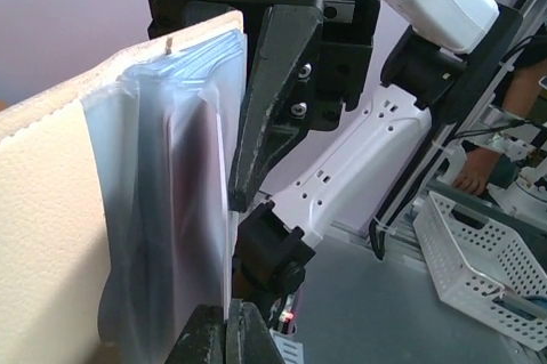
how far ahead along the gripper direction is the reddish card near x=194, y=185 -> ~1.3 inches.
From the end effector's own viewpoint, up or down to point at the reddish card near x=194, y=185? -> Up.
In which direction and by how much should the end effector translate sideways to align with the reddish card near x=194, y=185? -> Left by 0.3 inches.
